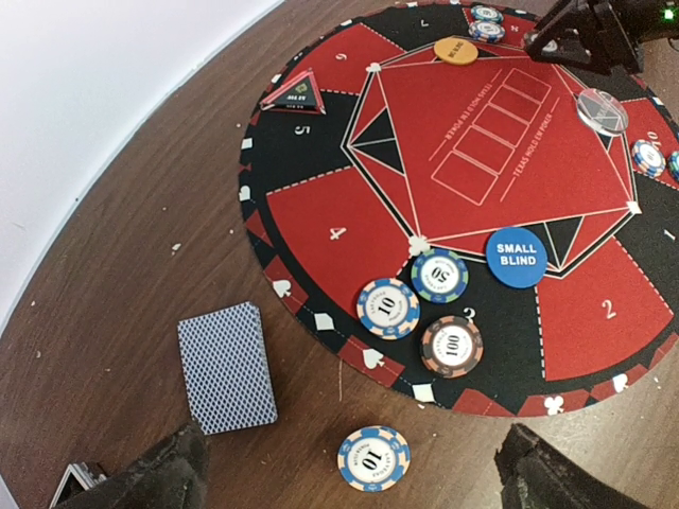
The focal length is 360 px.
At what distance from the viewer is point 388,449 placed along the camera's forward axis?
19.0 cm

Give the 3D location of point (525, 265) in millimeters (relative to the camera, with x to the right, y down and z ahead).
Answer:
(128, 0, 239)

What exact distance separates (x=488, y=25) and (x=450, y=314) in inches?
13.55

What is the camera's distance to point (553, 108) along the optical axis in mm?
293

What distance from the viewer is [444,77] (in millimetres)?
321

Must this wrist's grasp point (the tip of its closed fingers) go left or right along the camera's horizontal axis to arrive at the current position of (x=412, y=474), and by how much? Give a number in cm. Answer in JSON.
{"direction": "right", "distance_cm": 4.0}

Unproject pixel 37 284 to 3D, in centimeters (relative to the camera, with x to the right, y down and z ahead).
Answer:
(-35.9, 2.3, 30.3)

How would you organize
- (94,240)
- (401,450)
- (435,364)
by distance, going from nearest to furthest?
(401,450) < (435,364) < (94,240)

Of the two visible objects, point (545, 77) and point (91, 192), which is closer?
point (545, 77)

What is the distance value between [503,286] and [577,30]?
0.210 meters

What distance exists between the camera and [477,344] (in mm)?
219

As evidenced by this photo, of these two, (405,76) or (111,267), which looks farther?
(405,76)

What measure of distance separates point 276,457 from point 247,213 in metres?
0.192

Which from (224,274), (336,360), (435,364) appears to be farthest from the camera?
(224,274)

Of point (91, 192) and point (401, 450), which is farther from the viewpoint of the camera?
point (91, 192)

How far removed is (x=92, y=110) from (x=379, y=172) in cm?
33.8

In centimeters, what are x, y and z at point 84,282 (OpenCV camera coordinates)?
(-26.7, 1.8, 29.2)

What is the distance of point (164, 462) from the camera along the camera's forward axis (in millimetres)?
71

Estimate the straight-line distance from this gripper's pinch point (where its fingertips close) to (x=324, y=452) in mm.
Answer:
145

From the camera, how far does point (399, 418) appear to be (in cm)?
22.0

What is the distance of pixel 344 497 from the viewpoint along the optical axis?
0.670 feet

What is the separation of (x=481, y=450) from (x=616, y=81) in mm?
421

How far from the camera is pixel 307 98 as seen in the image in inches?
12.68

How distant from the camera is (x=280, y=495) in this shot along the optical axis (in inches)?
8.21

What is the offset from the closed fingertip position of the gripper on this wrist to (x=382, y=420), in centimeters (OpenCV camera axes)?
(2.1, 5.0, 12.8)

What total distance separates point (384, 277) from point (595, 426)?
0.635 feet

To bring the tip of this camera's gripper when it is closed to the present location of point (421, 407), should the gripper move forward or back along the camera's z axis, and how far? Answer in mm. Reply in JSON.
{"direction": "forward", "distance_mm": 128}
